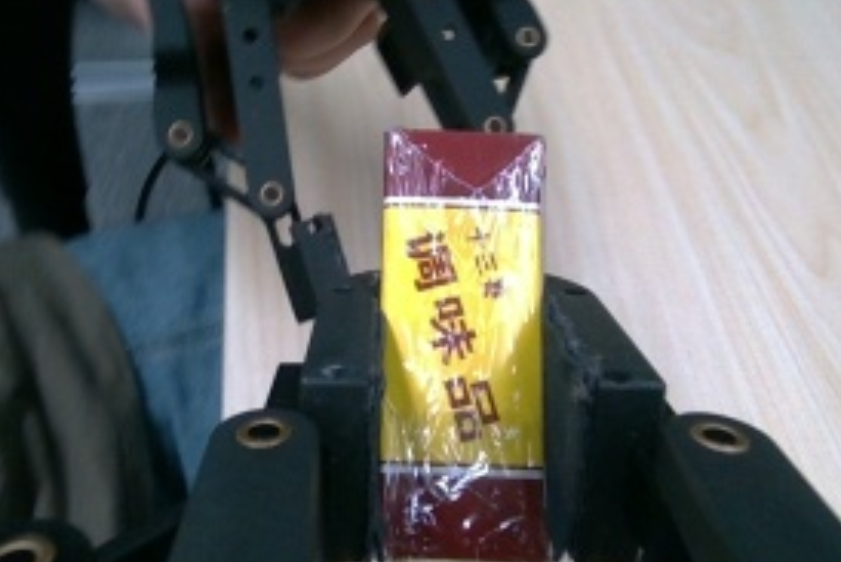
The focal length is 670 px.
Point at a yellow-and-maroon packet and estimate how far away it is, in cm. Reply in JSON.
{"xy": [465, 176], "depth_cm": 9.4}
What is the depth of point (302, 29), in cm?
17.7
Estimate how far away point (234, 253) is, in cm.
26.5
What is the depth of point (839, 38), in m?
0.340
